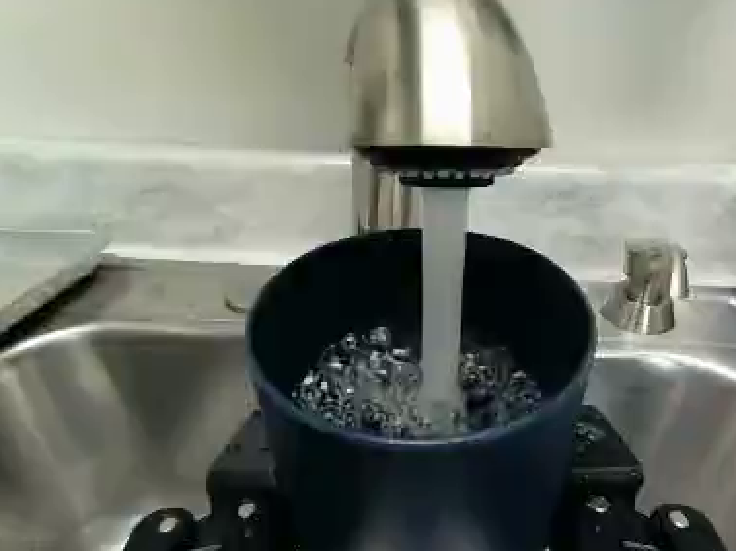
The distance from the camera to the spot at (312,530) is 9.5 cm.
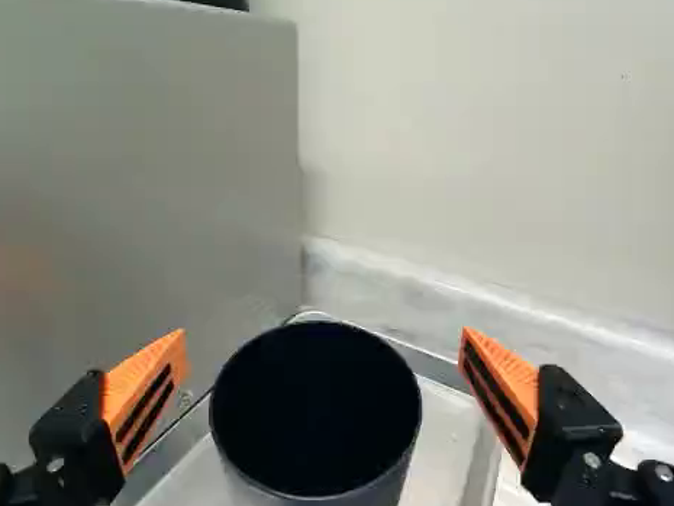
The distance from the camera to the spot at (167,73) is 19.7 cm.
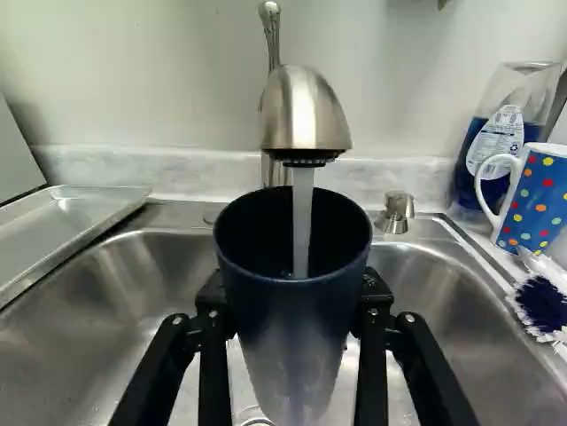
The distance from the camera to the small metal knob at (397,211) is 32.7 cm.
